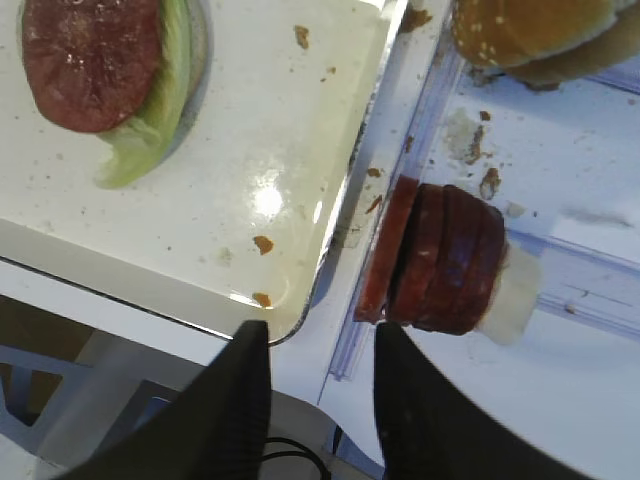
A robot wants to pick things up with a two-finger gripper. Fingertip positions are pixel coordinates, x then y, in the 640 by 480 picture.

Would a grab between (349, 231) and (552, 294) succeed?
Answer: Yes

